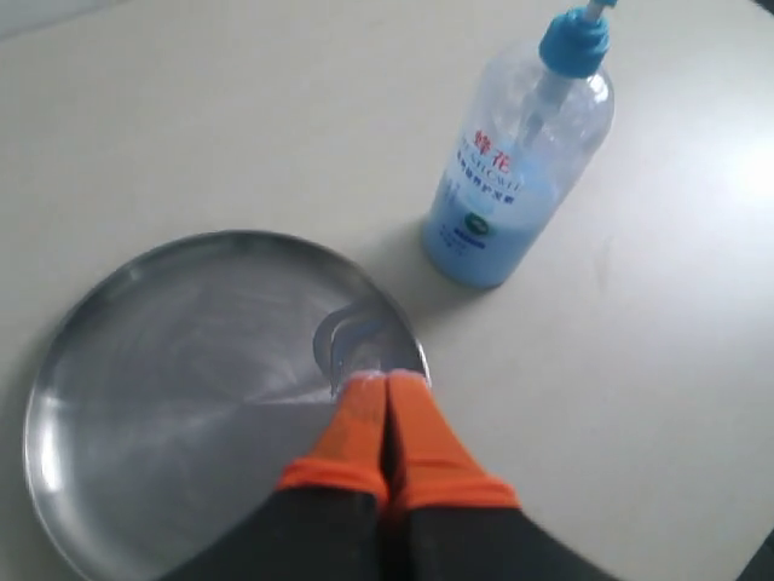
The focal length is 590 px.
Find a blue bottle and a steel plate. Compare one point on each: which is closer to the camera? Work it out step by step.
Blue bottle: at (538, 121), depth ~ 34.8 cm
Steel plate: at (191, 375), depth ~ 41.0 cm
Depths: 34.8 < 41.0
Closer to the camera: blue bottle
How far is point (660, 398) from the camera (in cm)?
46.2
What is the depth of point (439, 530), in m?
0.07
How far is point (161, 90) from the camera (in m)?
0.53
